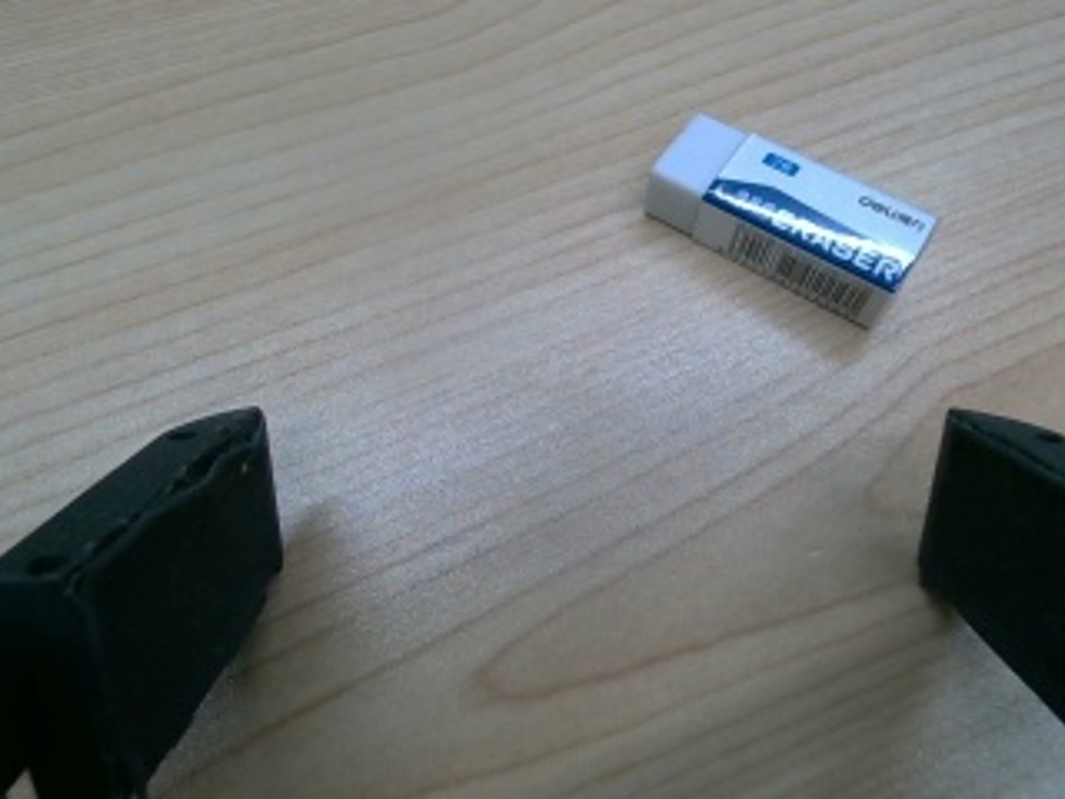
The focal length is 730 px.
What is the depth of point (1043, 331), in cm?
11.6
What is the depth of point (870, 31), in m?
0.150
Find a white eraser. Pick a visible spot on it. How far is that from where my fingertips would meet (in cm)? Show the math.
Where the fingertips would meet: at (591, 448), depth ~ 11.4 cm
White eraser: at (827, 234), depth ~ 11.1 cm
Ahead = object depth - fingertip depth = 11.1 - 11.4 = -0.3 cm
Right of the fingertips ~ 3.6 cm
Down from the fingertips ~ -3.3 cm
Distance = sqrt(ahead**2 + right**2 + down**2) = sqrt((-0.3)**2 + 3.6**2 + (-3.3)**2) = 4.9 cm
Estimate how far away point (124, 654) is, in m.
0.060
